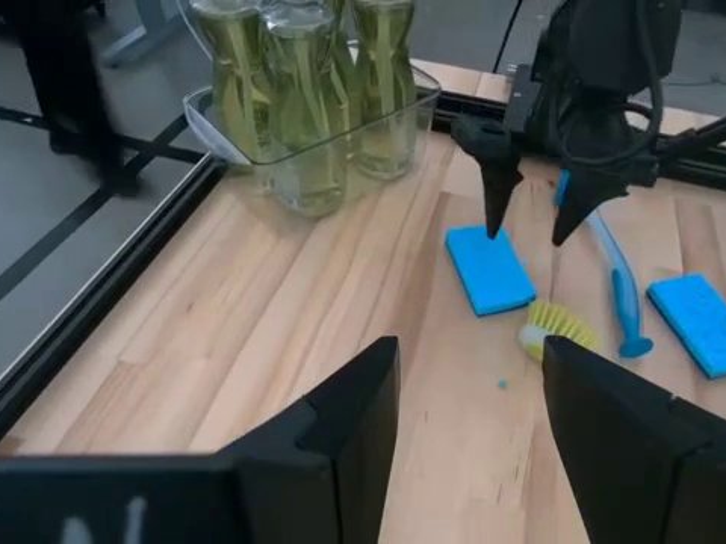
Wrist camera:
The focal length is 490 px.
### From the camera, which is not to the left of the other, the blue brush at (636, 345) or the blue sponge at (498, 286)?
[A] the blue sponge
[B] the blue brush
B

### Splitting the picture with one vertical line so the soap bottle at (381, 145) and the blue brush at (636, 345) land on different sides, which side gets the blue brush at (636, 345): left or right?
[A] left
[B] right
B

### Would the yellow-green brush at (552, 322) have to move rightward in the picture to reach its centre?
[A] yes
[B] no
B

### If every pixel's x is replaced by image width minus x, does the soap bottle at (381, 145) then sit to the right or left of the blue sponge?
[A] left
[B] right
B

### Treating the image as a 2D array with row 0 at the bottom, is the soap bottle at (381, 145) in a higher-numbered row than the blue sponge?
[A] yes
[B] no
A

